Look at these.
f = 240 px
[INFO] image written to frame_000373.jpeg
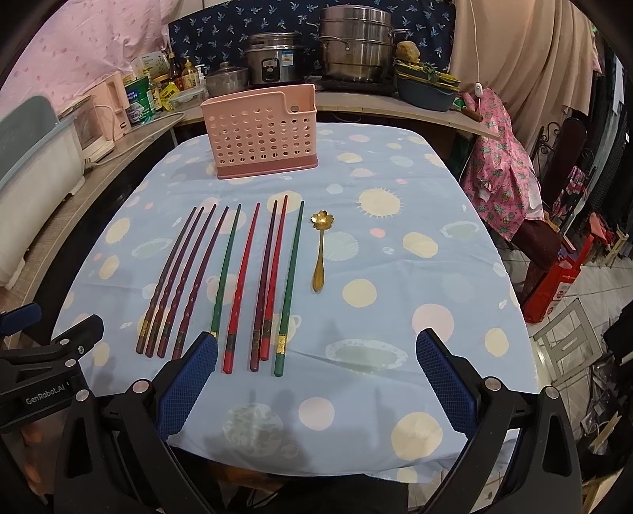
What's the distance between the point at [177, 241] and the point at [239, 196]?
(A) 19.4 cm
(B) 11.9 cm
B
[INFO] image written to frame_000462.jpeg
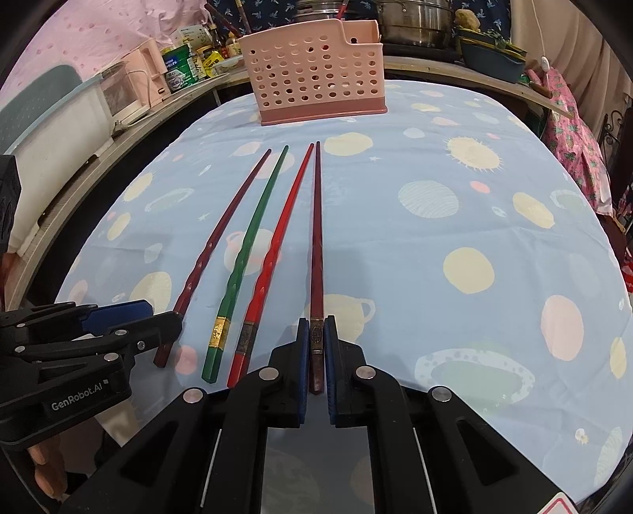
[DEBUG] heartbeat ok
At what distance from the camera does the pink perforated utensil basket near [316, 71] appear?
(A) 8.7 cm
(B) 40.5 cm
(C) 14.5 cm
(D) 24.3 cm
D
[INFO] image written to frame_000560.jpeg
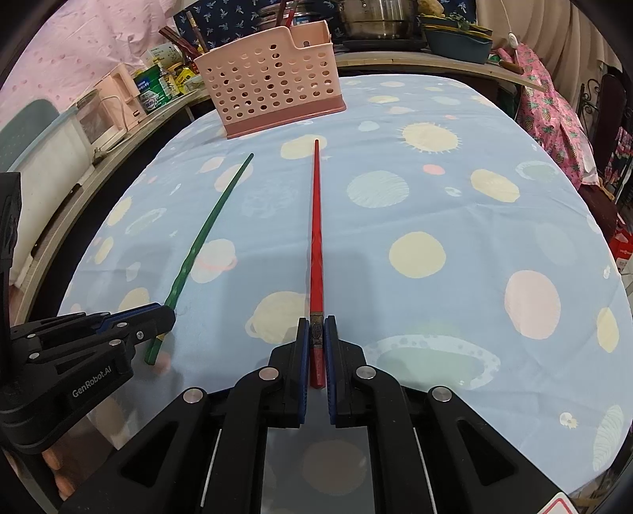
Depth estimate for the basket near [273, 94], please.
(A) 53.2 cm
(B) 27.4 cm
B
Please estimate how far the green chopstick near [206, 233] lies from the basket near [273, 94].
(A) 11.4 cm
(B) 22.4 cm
B
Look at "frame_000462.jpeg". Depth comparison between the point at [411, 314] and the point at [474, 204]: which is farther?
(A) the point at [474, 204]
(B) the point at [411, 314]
A
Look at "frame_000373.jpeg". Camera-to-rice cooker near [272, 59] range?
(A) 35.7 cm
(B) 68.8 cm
B
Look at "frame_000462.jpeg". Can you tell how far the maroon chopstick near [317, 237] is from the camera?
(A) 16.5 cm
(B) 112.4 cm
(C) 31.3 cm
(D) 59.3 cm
A
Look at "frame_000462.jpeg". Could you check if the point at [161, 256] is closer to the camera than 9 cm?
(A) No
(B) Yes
A
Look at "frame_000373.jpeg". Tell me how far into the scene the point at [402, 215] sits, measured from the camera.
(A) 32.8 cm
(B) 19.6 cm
A
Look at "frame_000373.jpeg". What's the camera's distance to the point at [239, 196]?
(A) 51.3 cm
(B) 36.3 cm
B
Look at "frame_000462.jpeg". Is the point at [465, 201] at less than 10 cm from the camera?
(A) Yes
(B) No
B
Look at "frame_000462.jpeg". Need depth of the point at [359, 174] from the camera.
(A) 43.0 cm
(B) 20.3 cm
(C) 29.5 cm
B
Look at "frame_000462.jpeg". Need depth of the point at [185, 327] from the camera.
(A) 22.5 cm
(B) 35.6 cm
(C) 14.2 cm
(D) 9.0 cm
C
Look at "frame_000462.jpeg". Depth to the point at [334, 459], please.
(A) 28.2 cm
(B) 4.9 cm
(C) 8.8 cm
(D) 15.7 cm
C
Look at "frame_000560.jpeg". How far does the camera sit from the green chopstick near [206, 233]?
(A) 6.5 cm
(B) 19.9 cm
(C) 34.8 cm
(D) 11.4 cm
B
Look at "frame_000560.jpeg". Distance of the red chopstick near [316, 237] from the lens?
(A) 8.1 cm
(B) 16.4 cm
B
